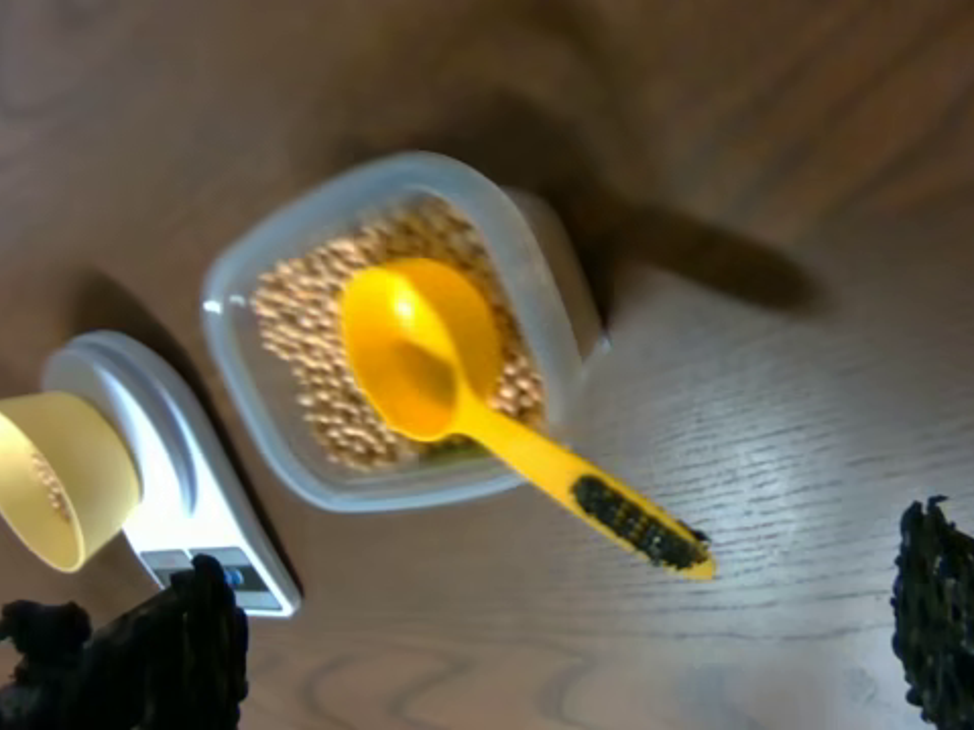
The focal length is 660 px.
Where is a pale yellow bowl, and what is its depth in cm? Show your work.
Position in the image: (49, 423)
Opposite edges: (4, 400), (108, 540)
Size in pixels = sqrt((108 - 4)**2 + (540 - 400)**2) = 174 px
True size ~ 10.2 cm
Depth = focal length * true size / size in pixels = 660 * 10.2 / 174 = 38.7 cm
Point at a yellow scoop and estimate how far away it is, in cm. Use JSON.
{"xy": [419, 332], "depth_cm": 22.7}
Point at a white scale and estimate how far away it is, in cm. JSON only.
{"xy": [194, 517], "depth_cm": 43.8}
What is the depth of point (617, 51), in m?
0.234
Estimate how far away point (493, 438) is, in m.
0.215
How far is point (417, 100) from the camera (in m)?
0.277
